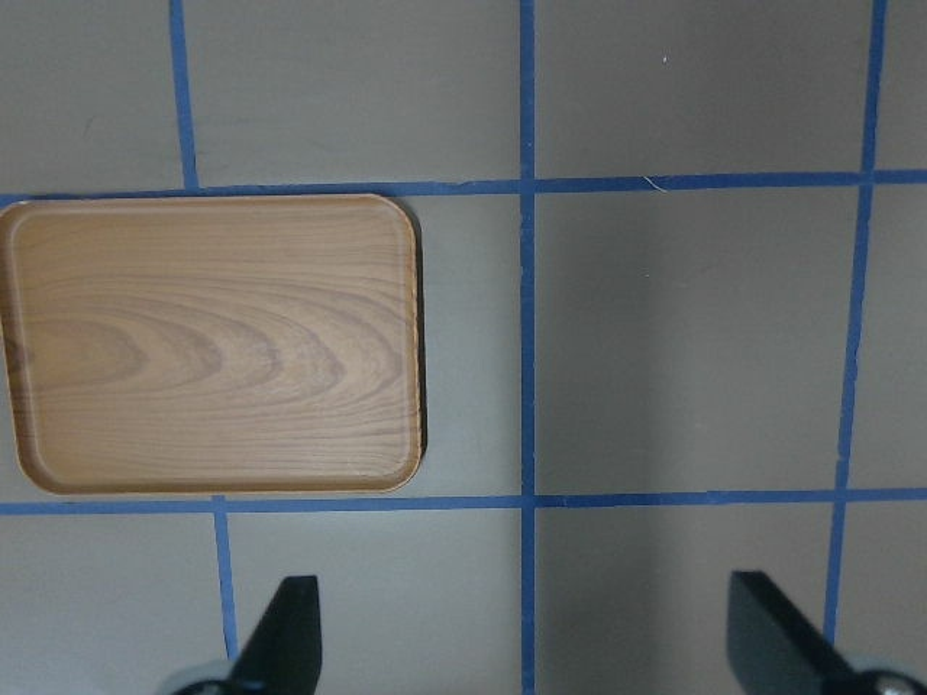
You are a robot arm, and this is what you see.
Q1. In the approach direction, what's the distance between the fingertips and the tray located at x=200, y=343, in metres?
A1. Roughly 0.348 metres.

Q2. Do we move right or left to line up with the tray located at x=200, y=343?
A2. Left.

